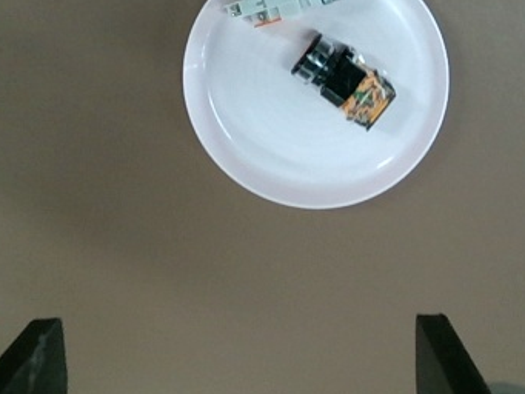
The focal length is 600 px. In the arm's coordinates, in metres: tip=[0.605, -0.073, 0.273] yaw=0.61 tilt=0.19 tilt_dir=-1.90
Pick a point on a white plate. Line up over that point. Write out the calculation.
White plate: pixel (267, 126)
Where the gripper would land: (320, 105)
Gap right in the image ≈ -0.039 m
Gap up in the image ≈ -0.016 m
Image right, in the arm's axes = (cos(yaw), sin(yaw)) = (cos(0.61), sin(0.61)) = (0.820, 0.573)
Image up, in the arm's axes = (-sin(yaw), cos(yaw)) = (-0.573, 0.820)
Move = gap right · image right + gap up · image up = -0.039 · (0.820, 0.573) + (-0.016) · (-0.573, 0.820) = (-0.023, -0.035) m
New position = tip + move = (0.605, -0.073) + (-0.023, -0.035) = (0.582, -0.108) m
Distance to move = √((-0.023)² + (-0.035)²) = 0.042 m
Lined up already (within 0.02 m)? 0.042 ≥ 0.02, so no
